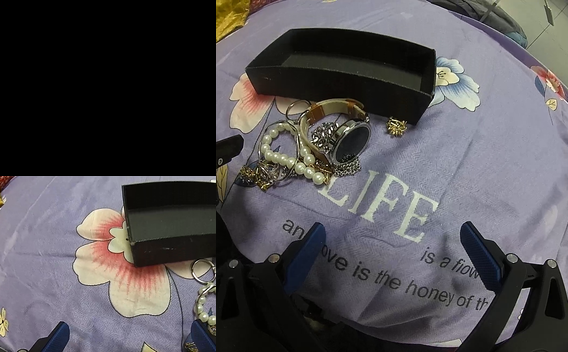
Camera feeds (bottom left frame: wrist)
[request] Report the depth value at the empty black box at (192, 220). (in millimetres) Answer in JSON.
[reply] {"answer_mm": 172}
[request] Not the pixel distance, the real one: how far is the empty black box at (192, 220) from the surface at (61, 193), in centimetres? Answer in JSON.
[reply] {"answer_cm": 23.7}
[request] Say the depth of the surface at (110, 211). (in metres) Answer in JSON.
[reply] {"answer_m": 0.208}
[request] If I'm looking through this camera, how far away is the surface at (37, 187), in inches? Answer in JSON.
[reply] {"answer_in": 12.2}
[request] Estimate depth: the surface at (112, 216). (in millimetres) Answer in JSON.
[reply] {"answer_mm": 202}
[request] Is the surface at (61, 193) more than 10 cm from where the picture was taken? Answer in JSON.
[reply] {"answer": true}
